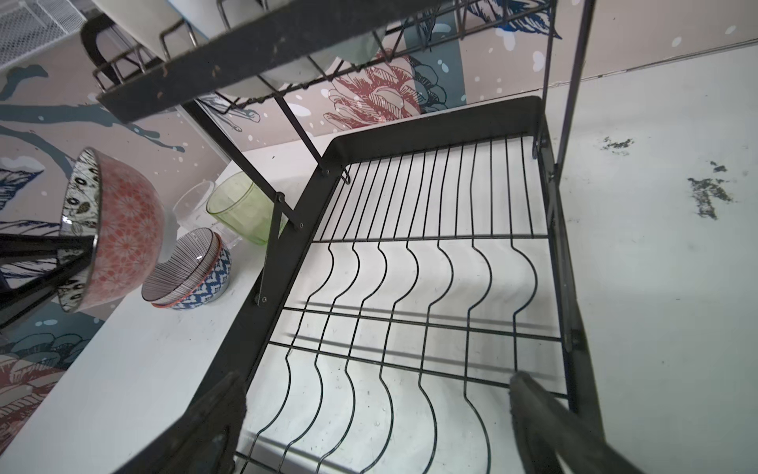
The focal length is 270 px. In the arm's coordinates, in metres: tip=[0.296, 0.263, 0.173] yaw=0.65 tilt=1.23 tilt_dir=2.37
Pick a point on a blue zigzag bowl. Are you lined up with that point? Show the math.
Blue zigzag bowl: at (211, 287)
Where the gripper would land if lowered vertically: (452, 439)
Offset right in the picture: about -0.288 m
Offset up in the picture: about 0.167 m
Picture right, in the arm's axes = (cos(yaw), sin(yaw)) = (cos(0.65), sin(0.65)) = (0.796, 0.605)
Picture up, in the arm's axes = (-sin(yaw), cos(yaw)) = (-0.605, 0.796)
Move = offset right * picture right + offset up * picture up = -0.288 * (0.796, 0.605) + 0.167 * (-0.605, 0.796) = (-0.330, -0.041) m
Target = tip + move = (0.296, 0.263) + (-0.330, -0.041) = (-0.034, 0.222) m
Distance to move = sqrt((-0.330)^2 + (-0.041)^2) = 0.333 m
Lined up (within 0.02 m)? 0.333 >= 0.02, so no
